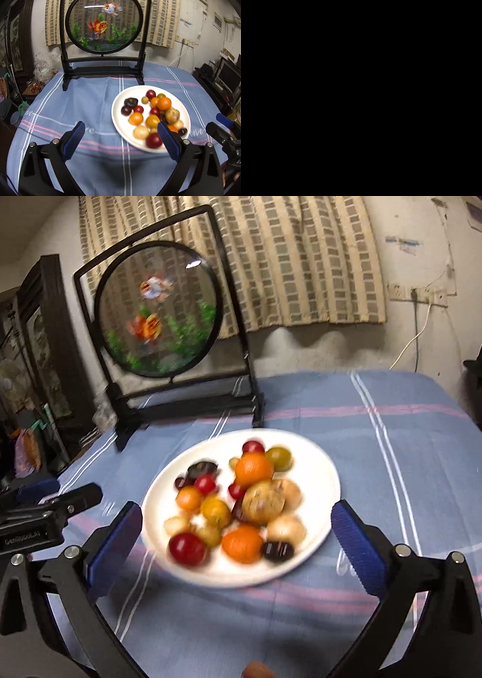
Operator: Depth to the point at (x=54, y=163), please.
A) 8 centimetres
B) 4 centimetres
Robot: B
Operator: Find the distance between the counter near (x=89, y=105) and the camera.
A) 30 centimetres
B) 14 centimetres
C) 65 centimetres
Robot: A
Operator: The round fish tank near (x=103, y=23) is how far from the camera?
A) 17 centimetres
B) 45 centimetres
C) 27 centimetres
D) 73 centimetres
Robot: C
